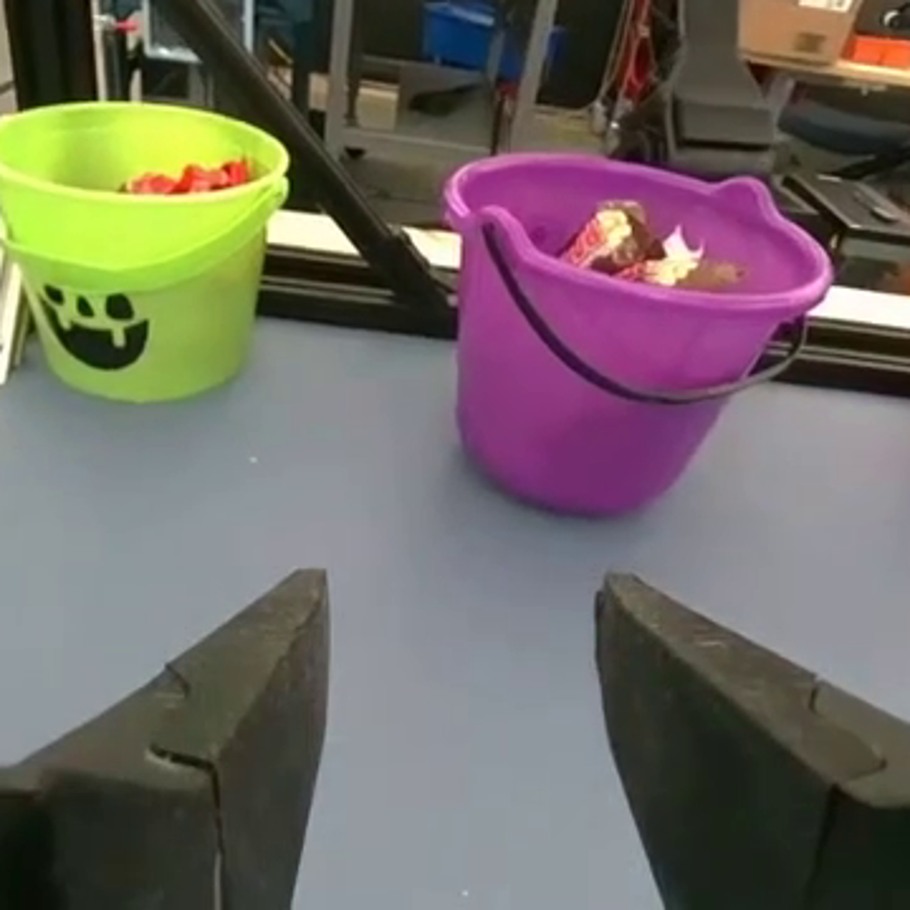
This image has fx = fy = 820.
(1) 30 centimetres of clearance, enough for the green basket? Answer yes or no.
Solution: yes
(2) Depth to the green basket, please. In centimeters, please.
Solution: approximately 36.5 centimetres
